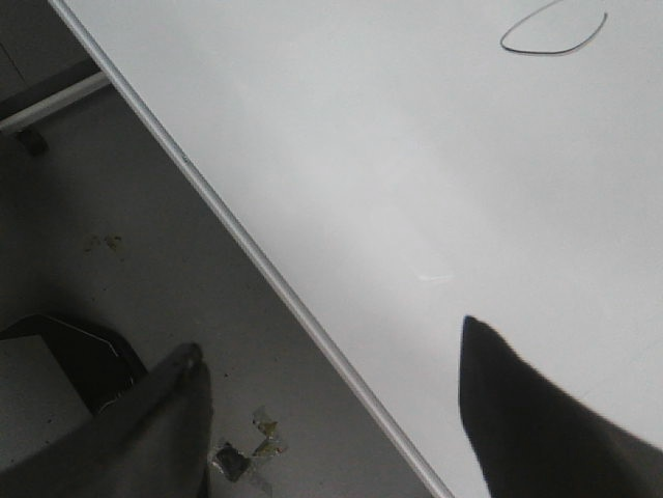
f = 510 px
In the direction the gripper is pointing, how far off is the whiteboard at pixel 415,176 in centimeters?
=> The approach depth from the fingertips to the whiteboard at pixel 415,176 is about 25.3cm.
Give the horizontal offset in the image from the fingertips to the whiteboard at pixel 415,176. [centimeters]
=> The lateral move that lines the hand up with the whiteboard at pixel 415,176 is 5.7cm right.
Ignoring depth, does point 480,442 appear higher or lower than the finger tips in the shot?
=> In the shot, point 480,442 appears lower than the finger tips.
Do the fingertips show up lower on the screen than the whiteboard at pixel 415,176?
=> Yes.
